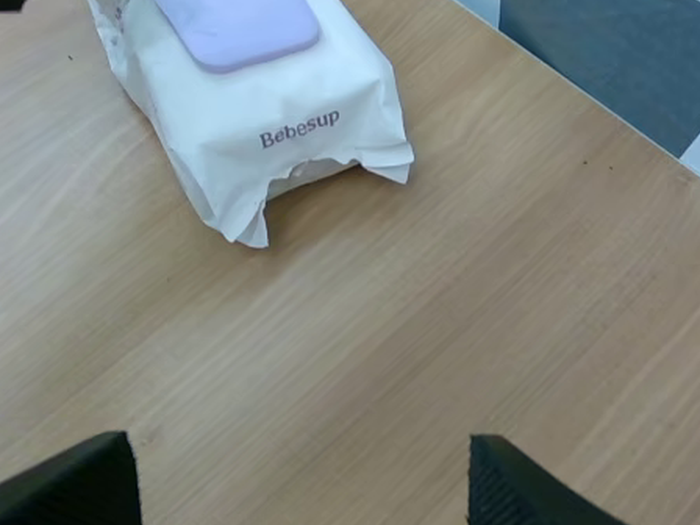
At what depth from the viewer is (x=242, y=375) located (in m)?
0.299

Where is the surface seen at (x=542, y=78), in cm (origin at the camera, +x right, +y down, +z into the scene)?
(12.3, -11.7, 38.6)

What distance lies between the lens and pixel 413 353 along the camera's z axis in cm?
30.4

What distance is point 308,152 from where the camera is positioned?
0.302 metres

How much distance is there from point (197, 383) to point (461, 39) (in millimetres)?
274

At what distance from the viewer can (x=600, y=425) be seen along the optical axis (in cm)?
28.6

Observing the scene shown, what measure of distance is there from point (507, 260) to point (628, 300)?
6.8 centimetres

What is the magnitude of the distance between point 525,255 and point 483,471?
0.241 m

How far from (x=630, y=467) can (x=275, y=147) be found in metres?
0.226

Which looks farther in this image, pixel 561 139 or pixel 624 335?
pixel 561 139

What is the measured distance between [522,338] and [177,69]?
0.216 metres

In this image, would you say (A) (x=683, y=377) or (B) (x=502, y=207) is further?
(B) (x=502, y=207)

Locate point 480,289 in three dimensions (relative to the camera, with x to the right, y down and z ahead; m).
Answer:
(0.069, 0.015, 0.320)

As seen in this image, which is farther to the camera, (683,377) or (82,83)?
(82,83)

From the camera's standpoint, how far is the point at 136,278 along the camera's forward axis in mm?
325

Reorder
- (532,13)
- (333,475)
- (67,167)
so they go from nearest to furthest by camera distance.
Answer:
(333,475) < (67,167) < (532,13)

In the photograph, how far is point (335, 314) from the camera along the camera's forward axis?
1.031 feet

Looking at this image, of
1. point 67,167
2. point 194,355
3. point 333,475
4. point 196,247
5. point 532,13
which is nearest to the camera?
point 333,475

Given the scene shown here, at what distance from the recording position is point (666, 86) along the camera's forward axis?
34.4 centimetres

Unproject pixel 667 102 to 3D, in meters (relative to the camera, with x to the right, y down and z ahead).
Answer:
(0.184, -0.093, 0.347)

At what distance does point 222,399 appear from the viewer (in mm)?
294

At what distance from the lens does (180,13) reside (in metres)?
0.304

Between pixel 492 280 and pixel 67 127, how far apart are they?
0.266 meters
